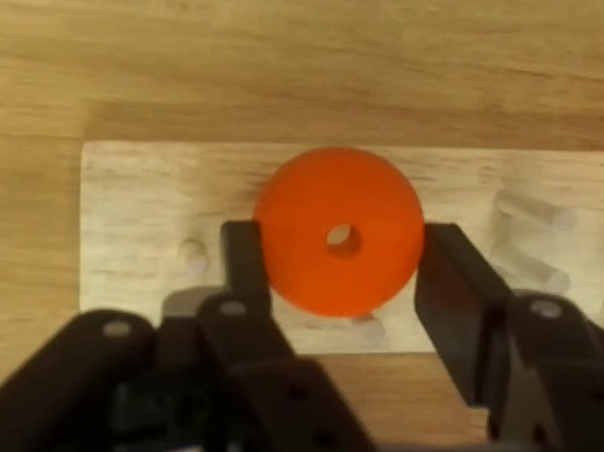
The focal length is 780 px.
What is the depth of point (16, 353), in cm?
20.1
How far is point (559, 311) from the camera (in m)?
0.12
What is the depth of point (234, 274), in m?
0.14
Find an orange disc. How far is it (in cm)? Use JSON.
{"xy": [339, 205], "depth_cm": 16.2}
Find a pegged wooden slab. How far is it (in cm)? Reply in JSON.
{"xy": [165, 189], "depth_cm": 18.6}
